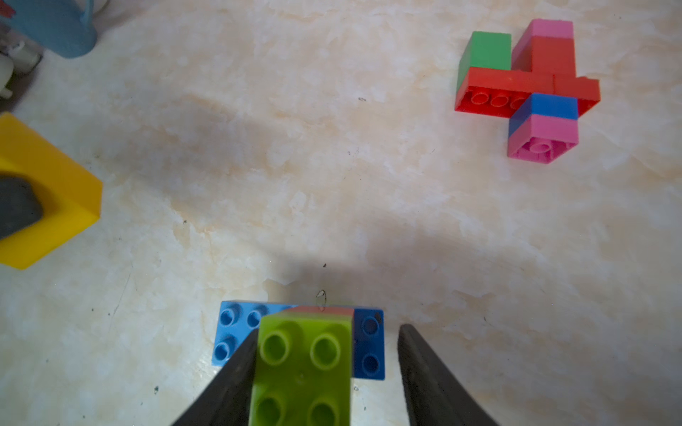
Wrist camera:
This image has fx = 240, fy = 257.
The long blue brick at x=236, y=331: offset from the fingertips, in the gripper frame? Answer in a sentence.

Move the gripper 0.051 m to the left, 0.024 m down and 0.022 m forward.

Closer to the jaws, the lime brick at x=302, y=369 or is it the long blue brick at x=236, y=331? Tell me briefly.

Looks like the lime brick.

